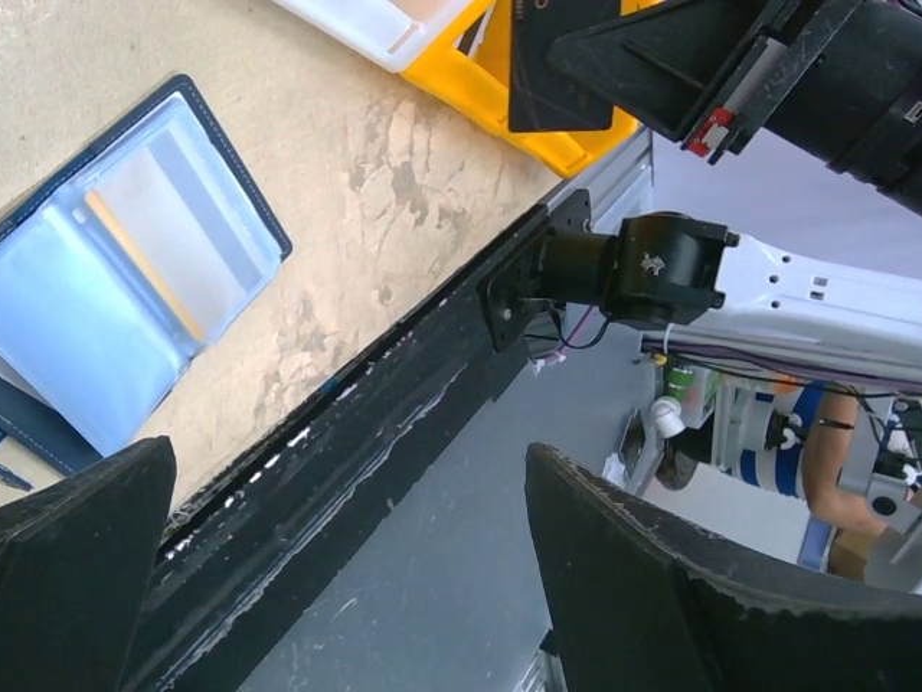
**Question:** On which side should I place a label so it stays clear of the card holder near (108, 294), left or right?
**Answer:** right

**Question:** As the wrist camera sees it, which direction, right or left, takes the gripper away from contact with the dark card near (555, 104)?
**Answer:** left

**Question:** Which vertical rule-of-thirds line is the card holder near (108, 294) nearer to: left or right?
**Answer:** left

